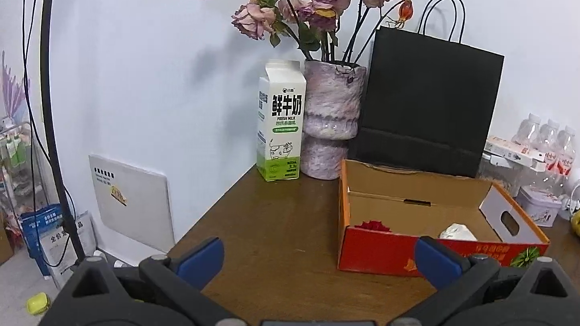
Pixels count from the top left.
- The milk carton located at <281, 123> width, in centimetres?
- 8.7cm
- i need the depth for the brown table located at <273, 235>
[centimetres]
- Depth: 43.9cm.
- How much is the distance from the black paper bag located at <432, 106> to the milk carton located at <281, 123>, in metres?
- 0.291m
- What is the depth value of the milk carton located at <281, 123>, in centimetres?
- The depth is 56.1cm.
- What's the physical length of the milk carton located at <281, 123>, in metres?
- 0.236m or so.
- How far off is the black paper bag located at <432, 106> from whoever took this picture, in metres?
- I'd estimate 0.543m.
